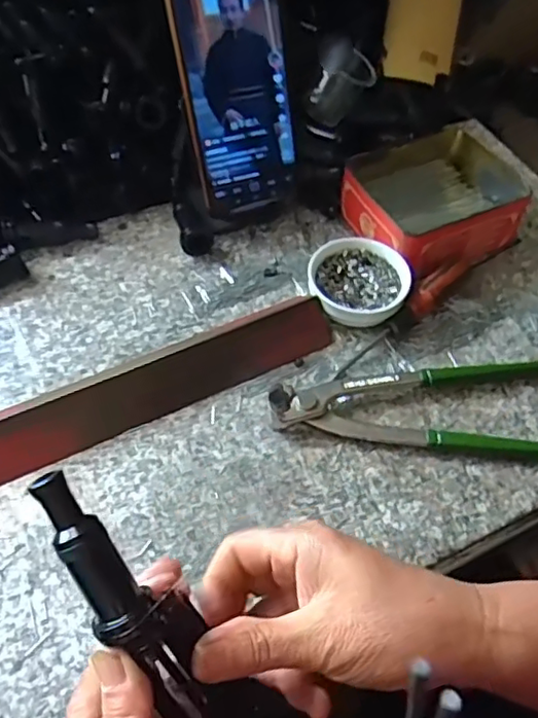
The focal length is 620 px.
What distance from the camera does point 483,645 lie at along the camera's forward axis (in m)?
0.246

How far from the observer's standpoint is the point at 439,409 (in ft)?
1.336

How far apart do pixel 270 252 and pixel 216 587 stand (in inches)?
11.40

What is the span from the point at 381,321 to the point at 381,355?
2.4 centimetres

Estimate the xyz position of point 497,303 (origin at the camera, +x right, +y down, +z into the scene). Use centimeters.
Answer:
(17.5, -4.2, 46.4)

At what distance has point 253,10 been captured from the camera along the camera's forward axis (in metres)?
0.428

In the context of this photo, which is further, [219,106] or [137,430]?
[219,106]

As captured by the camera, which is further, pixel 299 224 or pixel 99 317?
pixel 299 224

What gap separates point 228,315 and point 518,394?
21.3cm

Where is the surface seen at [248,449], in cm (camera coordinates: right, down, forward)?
(-1.3, 5.7, 38.8)

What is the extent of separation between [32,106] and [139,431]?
264 millimetres

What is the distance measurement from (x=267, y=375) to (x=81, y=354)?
129mm

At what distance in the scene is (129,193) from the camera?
50.4 cm

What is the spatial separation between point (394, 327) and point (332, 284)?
0.187ft

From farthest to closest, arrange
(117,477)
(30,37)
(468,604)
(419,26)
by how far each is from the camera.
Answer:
(419,26) > (30,37) > (117,477) > (468,604)

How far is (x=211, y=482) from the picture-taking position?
1.225 feet

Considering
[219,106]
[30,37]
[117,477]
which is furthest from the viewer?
[30,37]

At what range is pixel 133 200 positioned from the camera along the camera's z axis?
1.667 ft

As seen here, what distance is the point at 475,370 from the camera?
42.8 cm

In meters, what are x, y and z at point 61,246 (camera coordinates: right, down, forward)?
(-0.161, -0.087, 0.496)

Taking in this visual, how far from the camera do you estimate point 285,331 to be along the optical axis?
0.434 metres

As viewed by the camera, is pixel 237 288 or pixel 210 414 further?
pixel 237 288

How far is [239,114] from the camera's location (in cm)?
45.8
